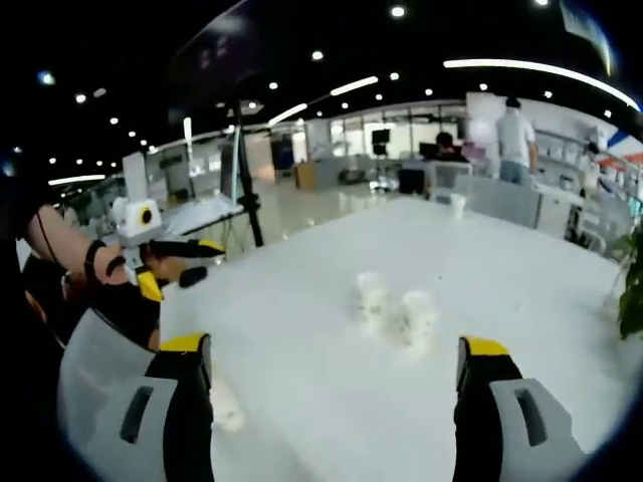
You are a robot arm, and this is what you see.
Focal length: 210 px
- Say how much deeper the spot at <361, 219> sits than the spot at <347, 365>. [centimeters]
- 55.9 centimeters.
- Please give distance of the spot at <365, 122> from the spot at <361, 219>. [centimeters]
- 530.4 centimeters.
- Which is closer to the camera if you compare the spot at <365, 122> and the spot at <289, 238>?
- The spot at <289, 238>.
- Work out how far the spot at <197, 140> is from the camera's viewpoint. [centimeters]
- 457.0 centimeters.
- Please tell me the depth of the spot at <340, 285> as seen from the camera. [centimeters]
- 45.7 centimeters.
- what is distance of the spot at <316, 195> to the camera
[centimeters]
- 503.1 centimeters.
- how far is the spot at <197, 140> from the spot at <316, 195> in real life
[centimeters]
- 386.8 centimeters.
